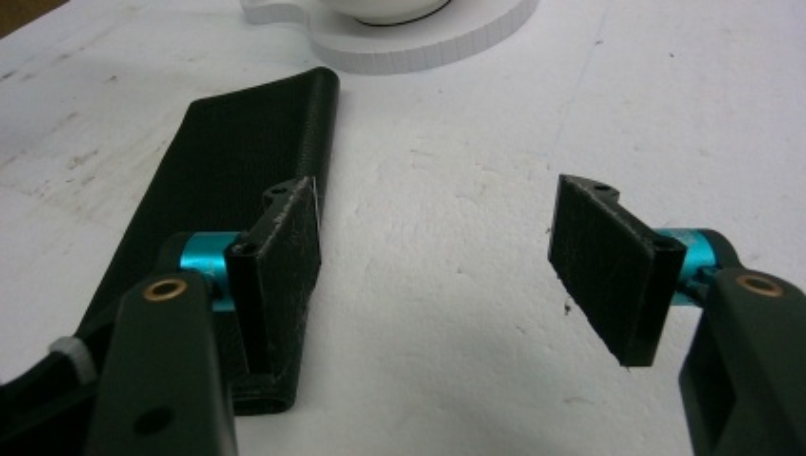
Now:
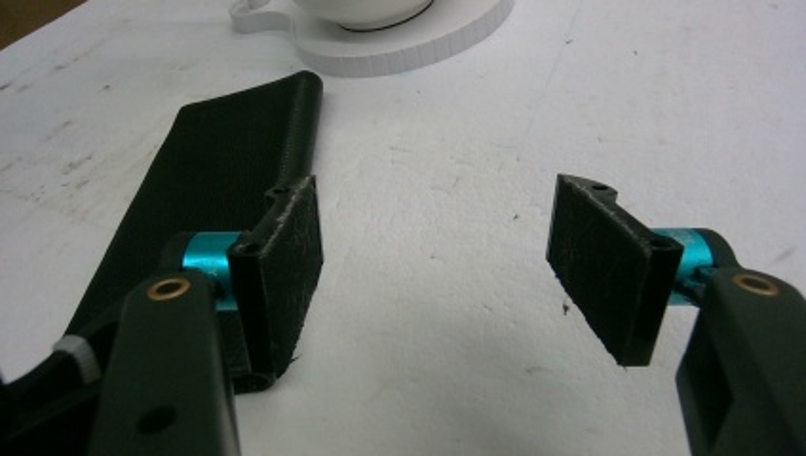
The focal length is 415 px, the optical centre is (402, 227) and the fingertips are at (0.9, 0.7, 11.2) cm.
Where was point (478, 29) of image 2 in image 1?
[502, 26]
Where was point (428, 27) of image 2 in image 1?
[450, 23]
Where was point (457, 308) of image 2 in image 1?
[487, 329]
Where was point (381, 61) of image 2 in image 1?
[400, 58]
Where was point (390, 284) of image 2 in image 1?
[414, 299]
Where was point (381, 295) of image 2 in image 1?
[404, 311]
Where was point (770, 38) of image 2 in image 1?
out of view
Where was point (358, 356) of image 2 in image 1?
[381, 377]
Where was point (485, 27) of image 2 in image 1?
[510, 25]
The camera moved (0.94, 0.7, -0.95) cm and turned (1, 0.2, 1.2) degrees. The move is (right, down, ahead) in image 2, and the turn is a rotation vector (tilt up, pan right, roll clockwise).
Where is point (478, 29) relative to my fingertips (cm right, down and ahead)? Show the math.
Same point in image 1: (502, 26)
Lens distortion: small
Corrected for the turn = (502, 26) rotated by (-1, -0.2, -1.2) degrees = (496, 33)
Shift in x = 496 - 478 = 18 px
Pixels from centre = 496 - 402 = 94 px
Depth = (focal length · move right - pixels from centre · move ahead) / shift = (415 · 0.94 - 94 · (-0.95)) / 18 = (390.1 - (-89.3)) / 18 = 479.4 / 18 = 26.6 cm
Right of the camera = (x - centre x) · depth / focal length = (478 - 402) · 26.6 / 415 = 4.9 cm
Down from the camera = (y - centre y) · depth / focal length = (29 - 227) · 26.6 / 415 = -12.7 cm
From the fingertips = (right, down, depth) - fingertips = (4.9, -12.7, 26.6) - (0.9, 0.7, 11.2) = (4.0, -13.4, 15.4) cm
Between the fingers? no
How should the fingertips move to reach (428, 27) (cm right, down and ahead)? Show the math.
Same point in image 1: (450, 23)
Lens distortion: small
Corrected for the turn = (450, 23) rotated by (-1, -0.2, -1.2) degrees = (444, 31)
Shift in x = 444 - 428 = 16 px
Pixels from centre = 444 - 402 = 42 px
Depth = (focal length · move right - pixels from centre · move ahead) / shift = (415 · 0.94 - 42 · (-0.95)) / 16 = (390.1 - (-39.9)) / 16 = 430 / 16 = 26.9 cm
Right of the camera = (x - centre x) · depth / focal length = (428 - 402) · 26.9 / 415 = 1.7 cm
Down from the camera = (y - centre y) · depth / focal length = (27 - 227) · 26.9 / 415 = -13.0 cm
From the fingertips = (right, down, depth) - fingertips = (1.7, -13.0, 26.9) - (0.9, 0.7, 11.2) = (0.8, -13.7, 15.7) cm
Between the fingers? no
